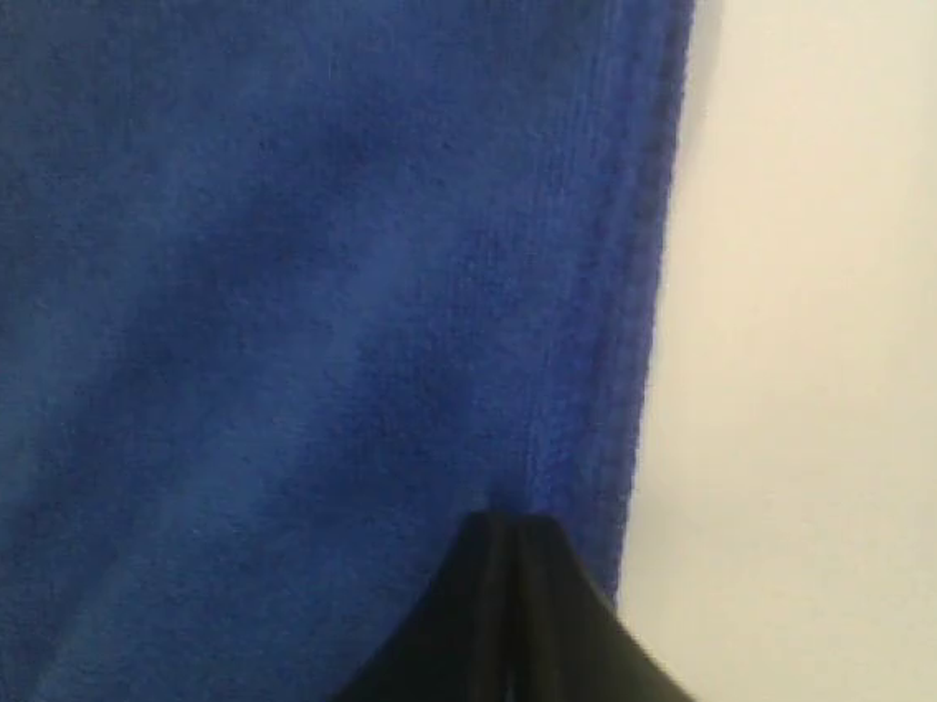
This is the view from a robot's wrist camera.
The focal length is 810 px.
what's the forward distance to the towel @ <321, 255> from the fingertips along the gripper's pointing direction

Still 2.6 cm.

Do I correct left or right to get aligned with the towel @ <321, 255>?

Going by the photo, left.

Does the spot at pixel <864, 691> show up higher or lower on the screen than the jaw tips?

In the picture, the spot at pixel <864, 691> appears lower than the jaw tips.

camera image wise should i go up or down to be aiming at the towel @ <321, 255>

Looks like up.

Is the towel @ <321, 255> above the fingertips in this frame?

Yes.

